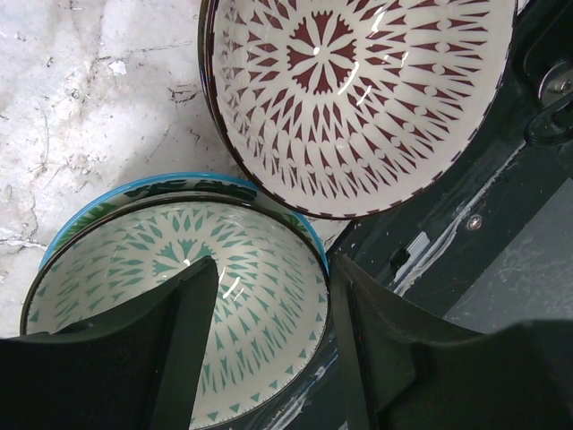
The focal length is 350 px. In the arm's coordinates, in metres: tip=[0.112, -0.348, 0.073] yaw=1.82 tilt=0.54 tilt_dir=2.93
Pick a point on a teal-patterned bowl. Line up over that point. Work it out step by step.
Teal-patterned bowl: at (271, 306)
Spot straight below the gripper: (266, 249)
Offset right in the image ~ 0.001 m
Offset up in the image ~ -0.030 m
Image right, in the arm's axes = (cos(yaw), sin(yaw)) = (cos(1.82), sin(1.82)) = (-0.247, 0.969)
Image up, in the arm's axes = (-sin(yaw), cos(yaw)) = (-0.969, -0.247)
Move = offset right * image right + offset up * image up = 0.001 * (-0.247, 0.969) + (-0.030) * (-0.969, -0.247) = (0.029, 0.008) m
Target = tip + move = (0.112, -0.348) + (0.029, 0.008) = (0.141, -0.340) m
Length of the move = sqrt(0.029**2 + 0.008**2) = 0.030 m
Already lined up (within 0.02 m)? 0.030 >= 0.02, so no
